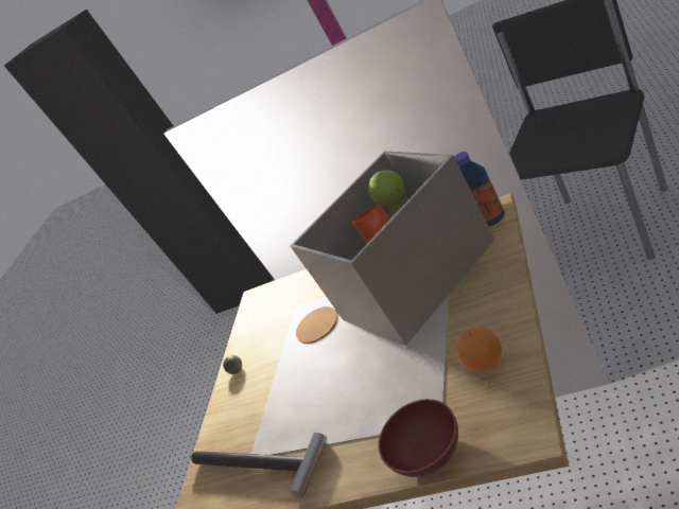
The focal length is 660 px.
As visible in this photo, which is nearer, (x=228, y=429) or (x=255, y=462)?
(x=255, y=462)

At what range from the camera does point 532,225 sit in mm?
1707

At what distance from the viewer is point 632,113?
2.234 metres

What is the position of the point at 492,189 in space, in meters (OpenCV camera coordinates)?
(0.319, -0.136, 1.365)

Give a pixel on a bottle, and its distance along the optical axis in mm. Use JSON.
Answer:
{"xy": [481, 189], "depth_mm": 1344}

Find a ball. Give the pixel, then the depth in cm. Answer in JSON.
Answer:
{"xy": [232, 364], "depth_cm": 143.0}

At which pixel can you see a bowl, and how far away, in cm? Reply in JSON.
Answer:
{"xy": [419, 438], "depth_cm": 105.9}

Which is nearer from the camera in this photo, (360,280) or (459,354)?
(459,354)

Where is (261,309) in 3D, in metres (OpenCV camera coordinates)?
(-0.191, 0.134, 1.605)

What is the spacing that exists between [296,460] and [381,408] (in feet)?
0.563

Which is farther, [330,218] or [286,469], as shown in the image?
[330,218]

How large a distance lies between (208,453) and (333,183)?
29.37 inches

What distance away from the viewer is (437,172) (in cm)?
122.1

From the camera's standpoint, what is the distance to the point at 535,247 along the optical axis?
5.741ft

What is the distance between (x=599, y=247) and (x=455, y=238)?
1448 mm

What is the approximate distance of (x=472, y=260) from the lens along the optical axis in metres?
1.319

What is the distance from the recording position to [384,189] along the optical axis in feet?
4.277

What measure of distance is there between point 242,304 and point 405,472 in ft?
2.632

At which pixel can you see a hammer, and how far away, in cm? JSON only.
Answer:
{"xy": [272, 462], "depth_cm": 115.6}

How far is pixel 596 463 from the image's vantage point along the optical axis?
1.871 metres

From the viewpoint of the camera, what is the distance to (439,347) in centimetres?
119.7
